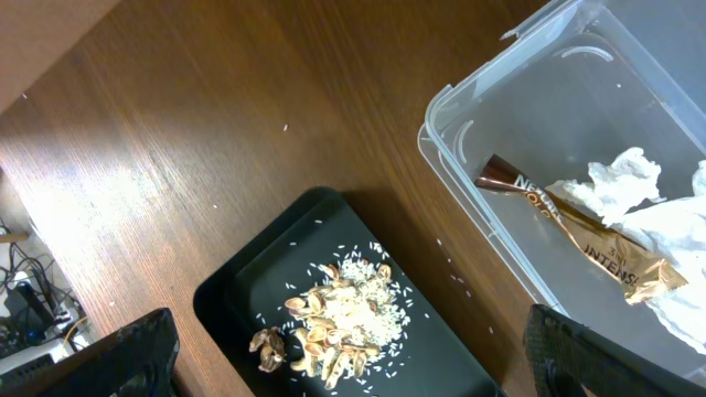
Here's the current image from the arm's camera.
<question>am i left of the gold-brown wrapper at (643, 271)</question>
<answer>yes</answer>
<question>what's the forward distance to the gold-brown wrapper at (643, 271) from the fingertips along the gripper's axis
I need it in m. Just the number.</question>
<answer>0.150</answer>
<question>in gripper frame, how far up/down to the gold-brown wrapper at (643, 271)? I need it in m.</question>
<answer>0.098 down</answer>
